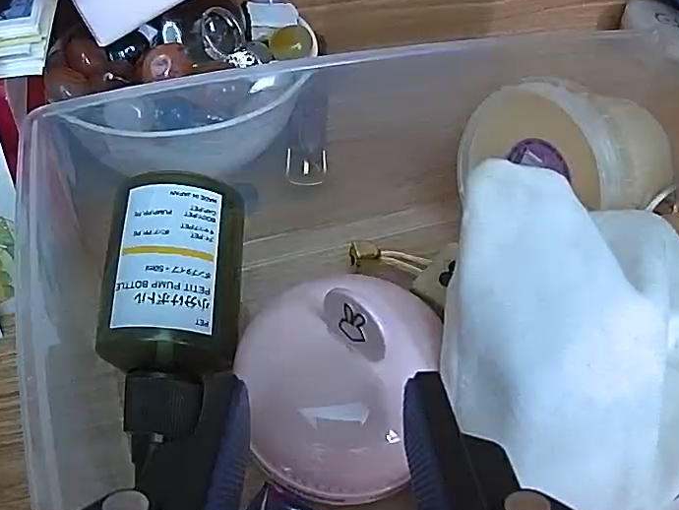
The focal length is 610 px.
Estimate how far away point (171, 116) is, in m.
0.178
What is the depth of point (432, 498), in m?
0.084
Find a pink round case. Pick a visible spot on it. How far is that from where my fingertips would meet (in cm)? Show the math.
Where the fingertips would meet: at (330, 399), depth ≈ 13.1 cm
Pink round case: at (327, 360), depth ≈ 14.8 cm
Forward = object depth - fingertip depth = 14.8 - 13.1 = 1.7 cm
Right of the fingertips ≈ -0.1 cm
Down from the fingertips ≈ -0.5 cm
Distance = √(forward² + right² + down²) = √(1.7² + (-0.1)² + (-0.5)²) = 1.8 cm
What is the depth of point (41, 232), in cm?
13.3
